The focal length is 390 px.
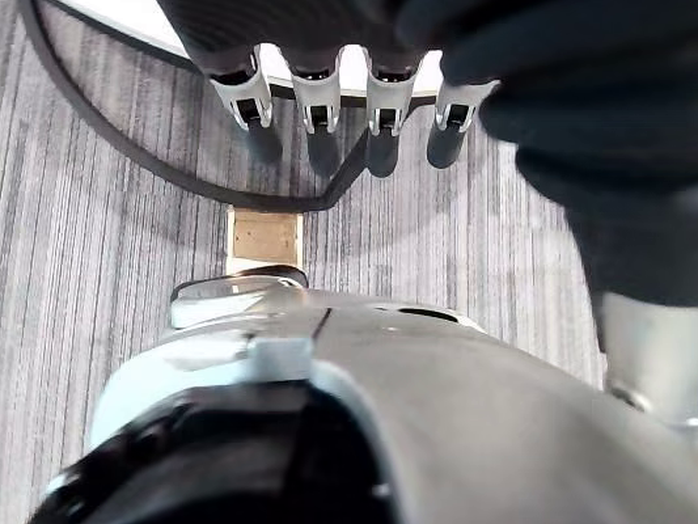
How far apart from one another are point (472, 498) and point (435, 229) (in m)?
0.560

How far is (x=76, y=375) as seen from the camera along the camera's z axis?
1.656ft

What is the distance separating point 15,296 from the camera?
0.500m

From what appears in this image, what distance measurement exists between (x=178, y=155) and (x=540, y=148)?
568 mm

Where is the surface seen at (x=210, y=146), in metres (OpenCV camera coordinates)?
(-0.193, -0.161, 0.561)

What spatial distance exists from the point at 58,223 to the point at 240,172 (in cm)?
23.4

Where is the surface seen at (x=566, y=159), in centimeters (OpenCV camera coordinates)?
(3.4, -1.6, 6.1)

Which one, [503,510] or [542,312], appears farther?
[542,312]

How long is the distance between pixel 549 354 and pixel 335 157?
1.969 ft

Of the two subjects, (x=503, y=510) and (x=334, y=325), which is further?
(x=334, y=325)

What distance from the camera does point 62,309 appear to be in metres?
0.508

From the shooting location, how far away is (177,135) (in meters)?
0.553

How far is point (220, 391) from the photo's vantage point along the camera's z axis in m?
0.118

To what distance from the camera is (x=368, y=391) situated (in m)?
0.103

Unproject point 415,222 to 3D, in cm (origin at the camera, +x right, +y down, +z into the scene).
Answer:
(10.4, -6.2, 60.9)

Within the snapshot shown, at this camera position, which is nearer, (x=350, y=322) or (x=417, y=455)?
(x=417, y=455)

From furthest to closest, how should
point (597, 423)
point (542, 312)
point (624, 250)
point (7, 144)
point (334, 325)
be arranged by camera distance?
point (542, 312) > point (7, 144) > point (334, 325) > point (597, 423) > point (624, 250)

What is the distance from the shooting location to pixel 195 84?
566mm

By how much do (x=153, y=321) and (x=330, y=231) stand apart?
266 millimetres

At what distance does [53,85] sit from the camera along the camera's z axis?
0.525m

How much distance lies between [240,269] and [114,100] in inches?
10.90

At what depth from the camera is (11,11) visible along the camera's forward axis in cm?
52.4

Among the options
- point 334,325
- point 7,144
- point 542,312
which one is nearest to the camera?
point 334,325
